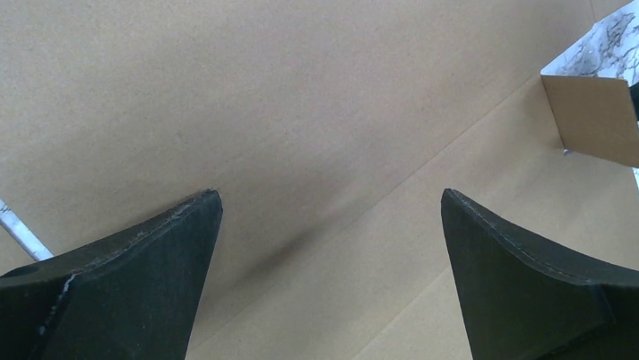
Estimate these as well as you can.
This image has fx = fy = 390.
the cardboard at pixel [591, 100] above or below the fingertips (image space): Above.
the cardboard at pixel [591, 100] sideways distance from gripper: 14.7 centimetres right.
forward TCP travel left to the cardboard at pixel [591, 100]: 8.0 centimetres.
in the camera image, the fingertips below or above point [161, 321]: Above.
